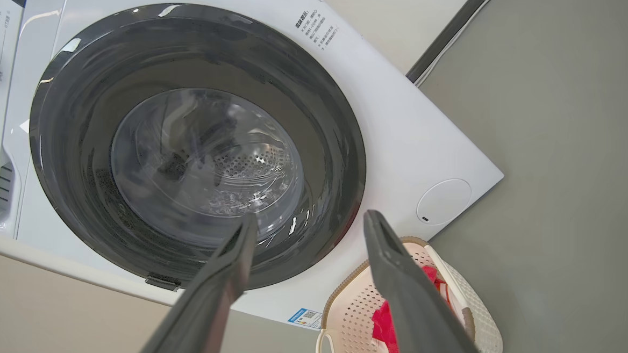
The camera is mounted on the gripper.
What is the true 3D distance from the surface at (499, 326) to the surface at (242, 138)? Answer in millimeters. No need to be exact.
Roughly 552 millimetres.
Tell me the distance between the surface at (218, 4) and the basket at (481, 324). Answer in millimeters. No need to be exact.
~538 millimetres
Would you say the surface at (493, 276) or the basket at (481, 324) is farther from the camera?
I think the surface at (493, 276).
